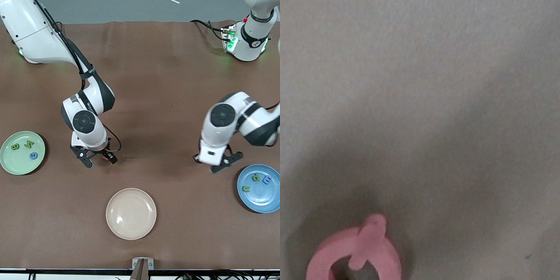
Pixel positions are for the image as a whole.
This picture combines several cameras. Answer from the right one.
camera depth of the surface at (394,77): 0.15 metres
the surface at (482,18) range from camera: 0.15 metres
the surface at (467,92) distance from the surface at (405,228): 0.05 metres
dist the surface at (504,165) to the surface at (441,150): 0.02 metres
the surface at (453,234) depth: 0.16 metres
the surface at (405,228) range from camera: 0.16 metres
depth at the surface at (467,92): 0.15 metres
